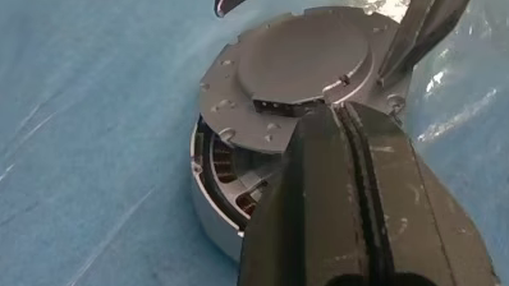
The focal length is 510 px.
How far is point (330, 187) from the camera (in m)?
0.07
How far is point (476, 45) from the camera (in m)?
0.33
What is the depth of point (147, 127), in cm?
24.3
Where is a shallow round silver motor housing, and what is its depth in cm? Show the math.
Location: (290, 64)
Edge pixels: (192, 188), (382, 15)
Span in pixels = √((382 − 192)² + (188 − 15)²) = 257 px
Actual span ≈ 10.5 cm
Distance from the camera = focal length × actual span / span in pixels = 510 × 10.5 / 257 = 20.8 cm
